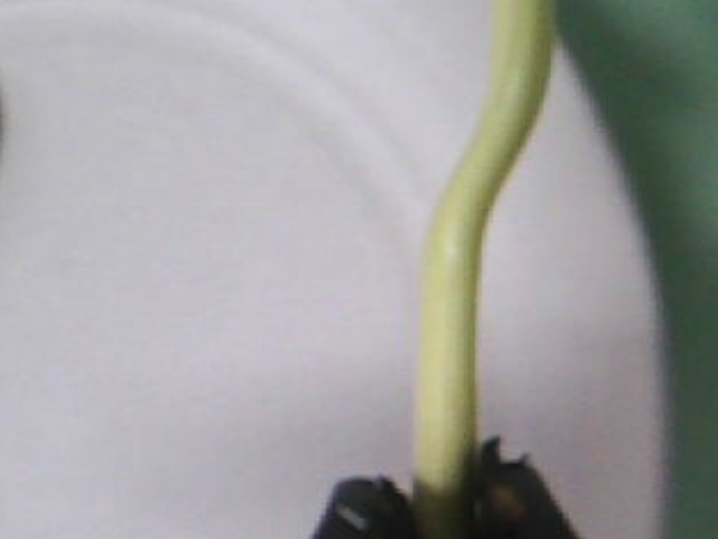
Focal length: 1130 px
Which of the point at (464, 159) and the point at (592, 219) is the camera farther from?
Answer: the point at (592, 219)
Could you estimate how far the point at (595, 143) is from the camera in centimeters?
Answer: 16 cm
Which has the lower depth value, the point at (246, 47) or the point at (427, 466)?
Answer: the point at (427, 466)
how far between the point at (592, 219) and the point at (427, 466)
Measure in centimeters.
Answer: 7 cm
